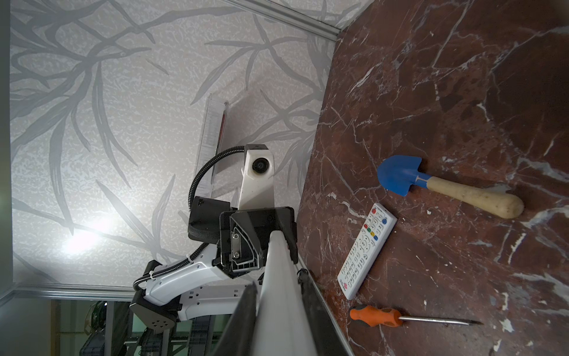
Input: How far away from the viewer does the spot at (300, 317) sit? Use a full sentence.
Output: Seen from the camera, the spot at (300, 317) lies at a depth of 7 centimetres.
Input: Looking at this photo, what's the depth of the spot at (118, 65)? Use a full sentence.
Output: The range from the camera to the spot at (118, 65) is 63 centimetres.
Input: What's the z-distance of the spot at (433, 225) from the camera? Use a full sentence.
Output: From the lens, the spot at (433, 225) is about 28 centimetres away.
